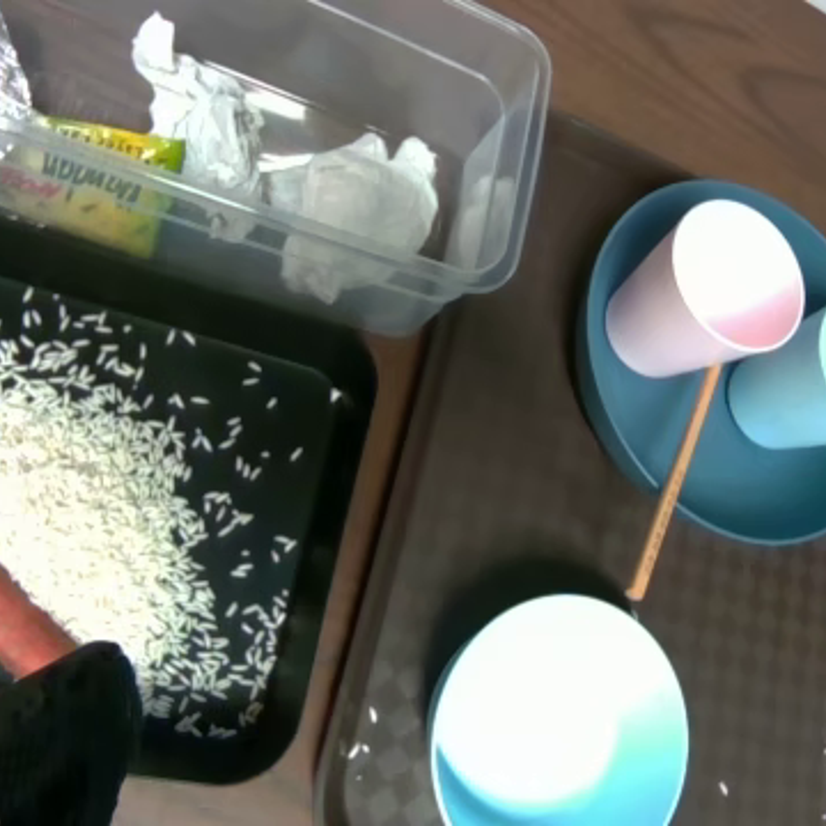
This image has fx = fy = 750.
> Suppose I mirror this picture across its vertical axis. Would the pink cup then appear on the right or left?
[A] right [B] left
B
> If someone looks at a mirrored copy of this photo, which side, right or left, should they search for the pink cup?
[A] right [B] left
B
